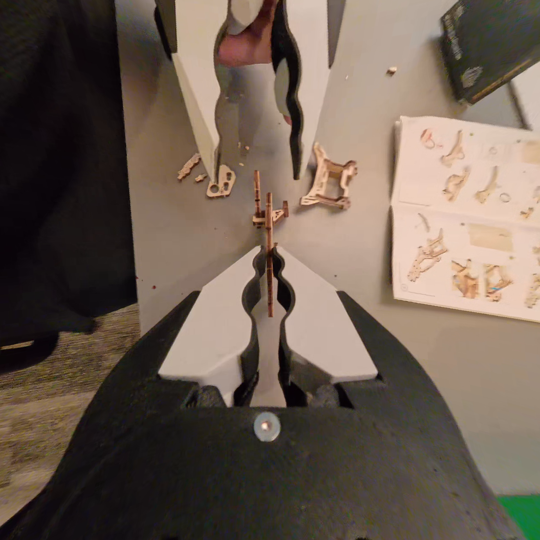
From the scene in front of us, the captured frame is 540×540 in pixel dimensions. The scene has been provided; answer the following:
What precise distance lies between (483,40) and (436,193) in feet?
0.46

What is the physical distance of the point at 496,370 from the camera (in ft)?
0.62

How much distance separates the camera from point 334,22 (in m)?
0.13

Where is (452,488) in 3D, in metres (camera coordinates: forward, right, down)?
(0.041, 0.033, 0.040)

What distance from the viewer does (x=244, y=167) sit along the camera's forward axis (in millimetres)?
208

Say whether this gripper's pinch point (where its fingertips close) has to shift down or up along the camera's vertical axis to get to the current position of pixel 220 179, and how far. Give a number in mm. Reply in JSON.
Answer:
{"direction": "up", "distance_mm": 65}

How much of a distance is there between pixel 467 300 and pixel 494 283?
3.2cm

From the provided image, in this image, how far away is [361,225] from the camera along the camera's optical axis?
205 millimetres

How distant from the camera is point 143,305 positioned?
0.604 feet

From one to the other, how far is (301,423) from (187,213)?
18.7 cm

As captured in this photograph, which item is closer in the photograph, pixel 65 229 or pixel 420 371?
pixel 420 371

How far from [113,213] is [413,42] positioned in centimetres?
35.0

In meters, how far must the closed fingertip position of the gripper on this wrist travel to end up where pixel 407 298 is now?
0.12

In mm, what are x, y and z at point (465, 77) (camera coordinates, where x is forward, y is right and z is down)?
(214, 185, -182)

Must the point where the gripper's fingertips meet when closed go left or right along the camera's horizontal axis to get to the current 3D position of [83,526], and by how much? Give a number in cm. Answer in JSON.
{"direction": "left", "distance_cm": 3.1}

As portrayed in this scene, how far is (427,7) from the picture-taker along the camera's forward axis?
0.25m

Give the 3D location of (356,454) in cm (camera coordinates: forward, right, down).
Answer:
(4.5, 1.7, 3.7)

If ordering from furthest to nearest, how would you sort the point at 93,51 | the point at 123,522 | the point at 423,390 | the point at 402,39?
the point at 402,39 > the point at 93,51 > the point at 423,390 > the point at 123,522

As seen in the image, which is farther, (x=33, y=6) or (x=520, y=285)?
(x=520, y=285)

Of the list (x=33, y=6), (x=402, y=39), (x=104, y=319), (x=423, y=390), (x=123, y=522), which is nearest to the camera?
(x=123, y=522)

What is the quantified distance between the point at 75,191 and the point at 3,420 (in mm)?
1081

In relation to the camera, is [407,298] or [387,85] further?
[387,85]

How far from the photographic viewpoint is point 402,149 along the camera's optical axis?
0.21m

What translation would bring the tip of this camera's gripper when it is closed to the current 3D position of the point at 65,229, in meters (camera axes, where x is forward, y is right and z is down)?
(0.042, -0.176, -0.019)

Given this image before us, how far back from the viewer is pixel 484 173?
208 millimetres

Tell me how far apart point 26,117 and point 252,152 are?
15.9 cm

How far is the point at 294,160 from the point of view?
0.537 ft
